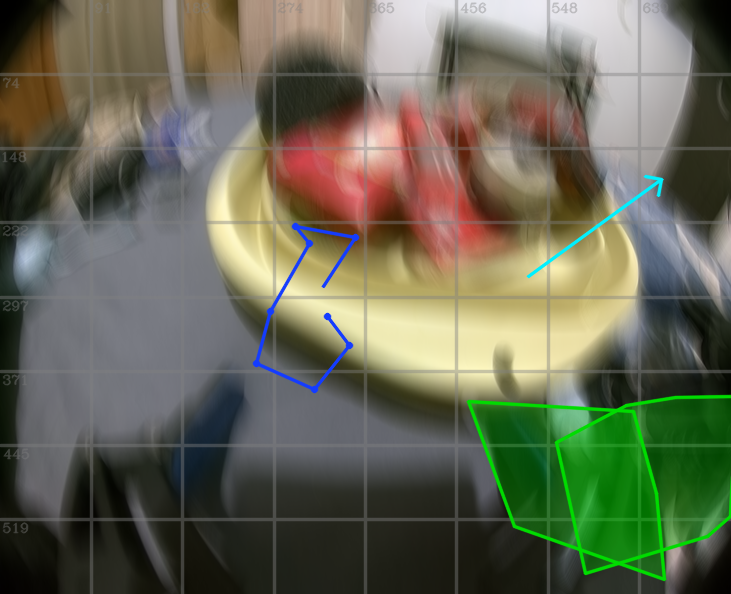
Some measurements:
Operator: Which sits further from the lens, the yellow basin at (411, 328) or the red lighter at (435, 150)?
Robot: The red lighter.
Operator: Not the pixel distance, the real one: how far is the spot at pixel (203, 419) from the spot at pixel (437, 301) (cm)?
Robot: About 8.5 cm.
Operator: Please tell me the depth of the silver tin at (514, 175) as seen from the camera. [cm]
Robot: About 10.1 cm.
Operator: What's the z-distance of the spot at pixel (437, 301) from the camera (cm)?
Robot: About 9.0 cm.
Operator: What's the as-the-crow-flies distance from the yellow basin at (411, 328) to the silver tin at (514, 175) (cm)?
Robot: About 8.9 cm.
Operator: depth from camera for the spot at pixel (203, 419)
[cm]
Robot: About 7.1 cm.
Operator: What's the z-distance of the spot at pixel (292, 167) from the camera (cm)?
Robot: About 9.9 cm.
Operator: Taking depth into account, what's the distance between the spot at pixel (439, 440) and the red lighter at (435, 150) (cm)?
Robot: About 11.4 cm.
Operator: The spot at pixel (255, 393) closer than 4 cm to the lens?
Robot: No.
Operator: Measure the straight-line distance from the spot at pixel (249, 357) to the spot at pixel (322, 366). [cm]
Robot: About 3.0 cm.
